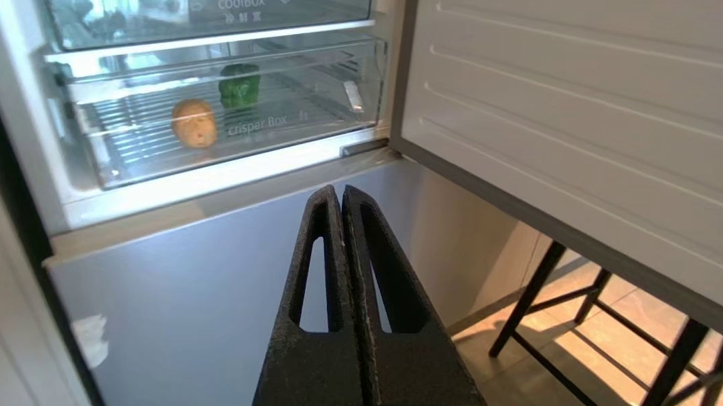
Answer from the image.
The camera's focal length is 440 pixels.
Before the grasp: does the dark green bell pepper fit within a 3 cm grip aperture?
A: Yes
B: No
B: No
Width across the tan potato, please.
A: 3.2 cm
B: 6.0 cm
B: 6.0 cm
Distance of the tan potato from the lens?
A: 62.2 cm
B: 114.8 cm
A: 62.2 cm
